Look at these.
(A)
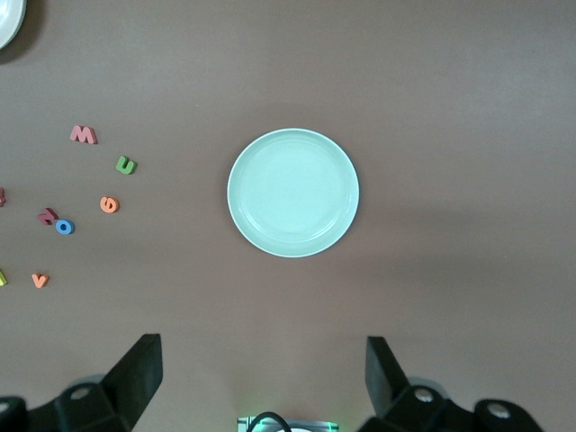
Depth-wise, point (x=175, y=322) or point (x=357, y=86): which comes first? point (x=357, y=86)
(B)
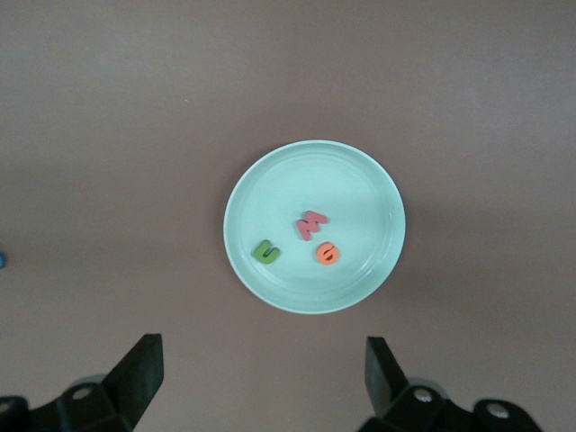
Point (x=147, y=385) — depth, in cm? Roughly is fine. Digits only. 13
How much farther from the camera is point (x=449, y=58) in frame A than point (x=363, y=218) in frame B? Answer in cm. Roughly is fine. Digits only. 10
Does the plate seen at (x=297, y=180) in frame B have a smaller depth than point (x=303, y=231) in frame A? yes
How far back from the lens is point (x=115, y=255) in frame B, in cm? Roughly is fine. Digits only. 41
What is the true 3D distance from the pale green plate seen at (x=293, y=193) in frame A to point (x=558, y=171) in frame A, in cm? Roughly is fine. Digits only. 41
